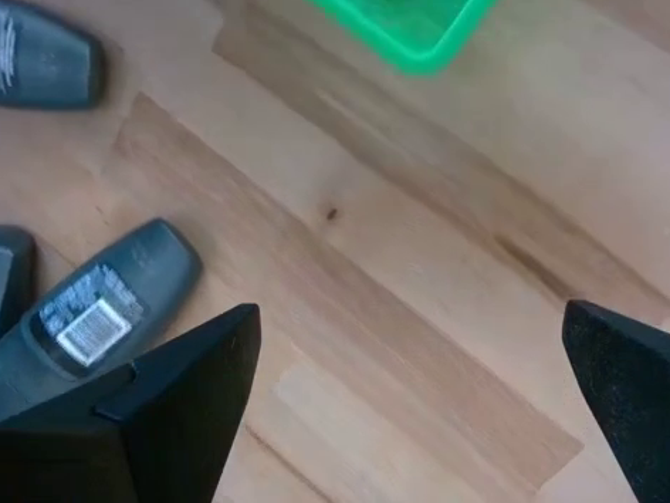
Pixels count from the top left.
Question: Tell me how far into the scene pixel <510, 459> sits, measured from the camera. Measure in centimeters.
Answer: I'd say 17.2 centimeters.

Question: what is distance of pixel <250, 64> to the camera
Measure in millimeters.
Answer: About 173 millimeters from the camera.

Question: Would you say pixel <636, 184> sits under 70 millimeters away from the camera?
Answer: No.

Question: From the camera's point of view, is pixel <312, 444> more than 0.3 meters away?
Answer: No.

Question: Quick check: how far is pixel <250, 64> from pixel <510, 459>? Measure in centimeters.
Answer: ~17.8 centimeters

